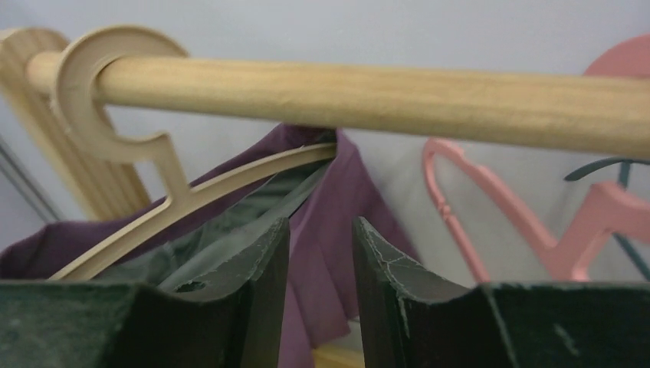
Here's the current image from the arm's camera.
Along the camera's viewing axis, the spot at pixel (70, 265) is 196 millimetres out.
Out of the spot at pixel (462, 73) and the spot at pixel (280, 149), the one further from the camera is the spot at pixel (280, 149).
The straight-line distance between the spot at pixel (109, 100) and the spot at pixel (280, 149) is 158 millimetres.
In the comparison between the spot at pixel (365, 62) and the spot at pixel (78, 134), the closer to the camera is the spot at pixel (78, 134).
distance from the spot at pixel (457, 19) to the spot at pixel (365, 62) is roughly 96 millimetres
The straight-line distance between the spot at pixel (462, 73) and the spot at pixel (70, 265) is 235 millimetres.
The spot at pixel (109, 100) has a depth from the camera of 181 millimetres.
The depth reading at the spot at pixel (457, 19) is 301 millimetres.
